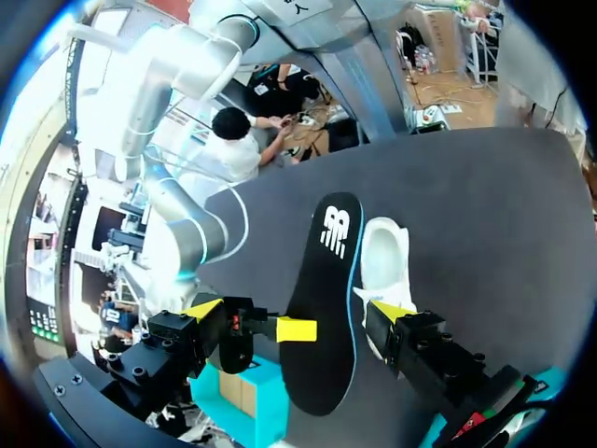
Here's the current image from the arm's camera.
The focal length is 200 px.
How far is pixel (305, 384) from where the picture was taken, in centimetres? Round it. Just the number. 16
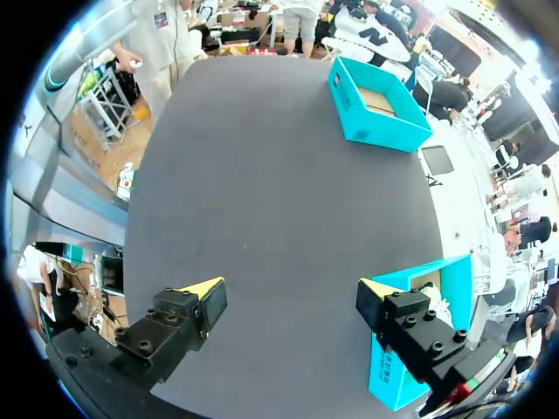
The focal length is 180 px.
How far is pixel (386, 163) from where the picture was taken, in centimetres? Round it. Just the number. 53
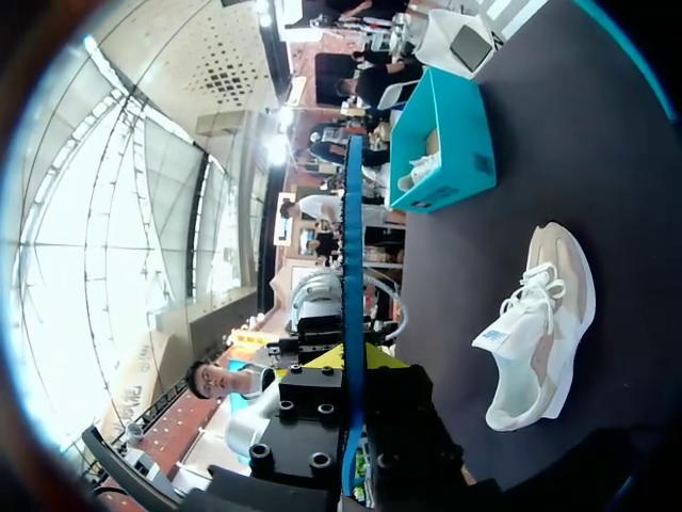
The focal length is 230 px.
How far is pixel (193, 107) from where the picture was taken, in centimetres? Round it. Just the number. 346
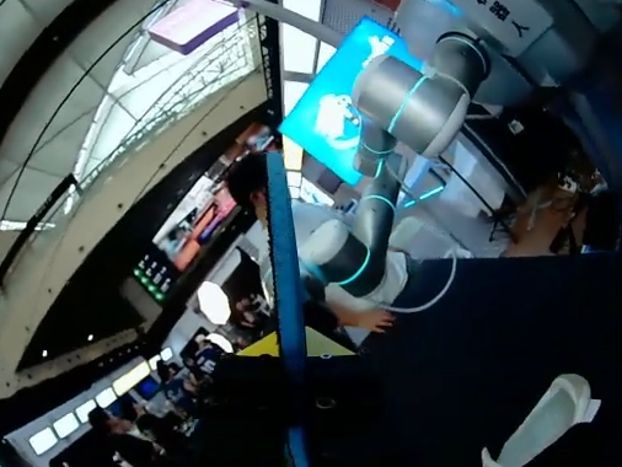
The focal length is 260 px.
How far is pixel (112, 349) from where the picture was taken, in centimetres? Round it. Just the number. 498
